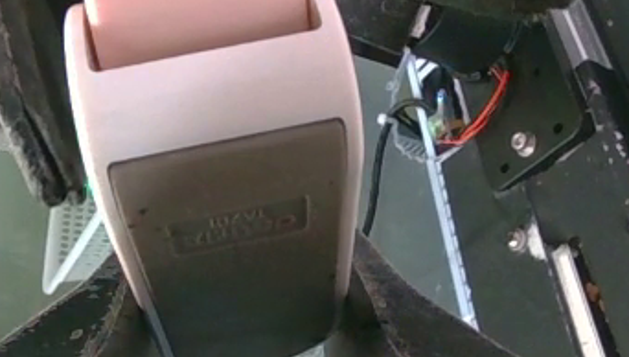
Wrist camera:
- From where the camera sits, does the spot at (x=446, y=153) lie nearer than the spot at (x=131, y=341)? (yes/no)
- no
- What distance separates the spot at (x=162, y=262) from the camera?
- 4 inches
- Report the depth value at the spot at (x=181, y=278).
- 4 inches
